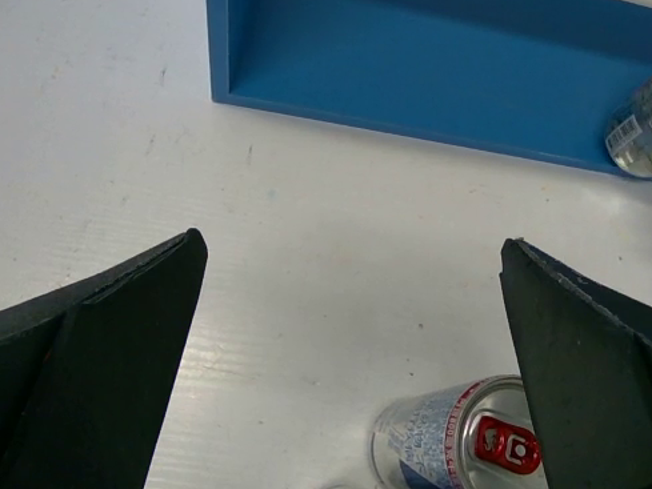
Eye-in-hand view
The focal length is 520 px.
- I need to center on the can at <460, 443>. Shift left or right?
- Right.
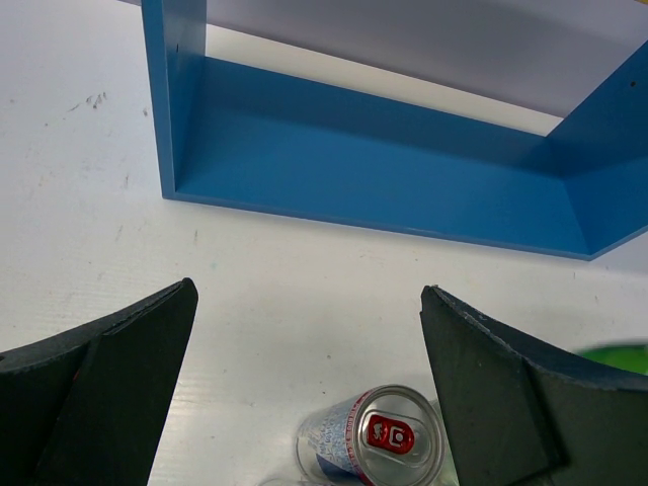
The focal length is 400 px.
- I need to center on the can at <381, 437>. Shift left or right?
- Right.
